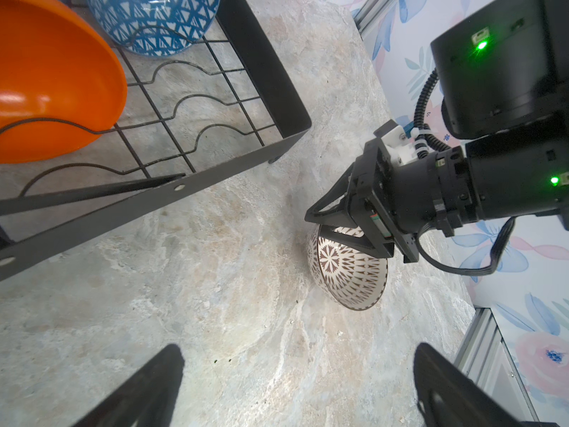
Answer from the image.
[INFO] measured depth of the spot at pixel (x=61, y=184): 19.9 centimetres
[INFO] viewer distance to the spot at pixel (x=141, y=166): 21.2 centimetres
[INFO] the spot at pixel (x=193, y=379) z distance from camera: 20.8 centimetres
